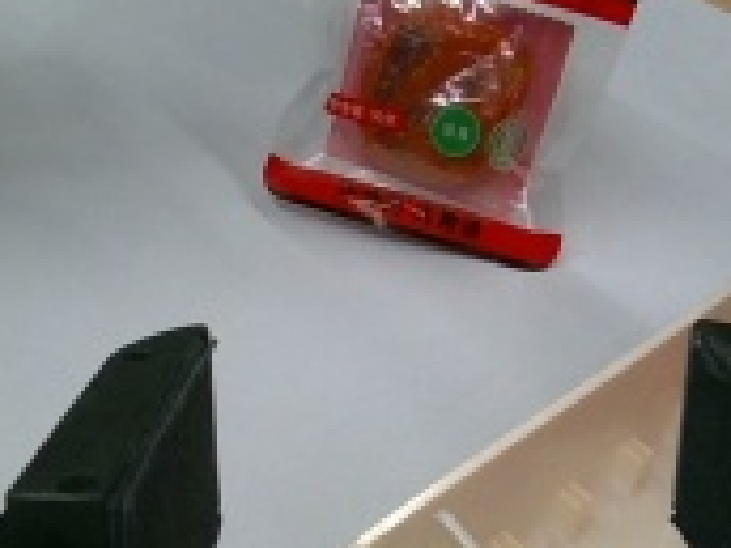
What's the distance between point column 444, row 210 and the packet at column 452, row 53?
They're about 5.6 cm apart.

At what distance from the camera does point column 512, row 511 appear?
Approximately 22.4 cm.

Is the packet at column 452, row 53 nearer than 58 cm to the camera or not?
Yes

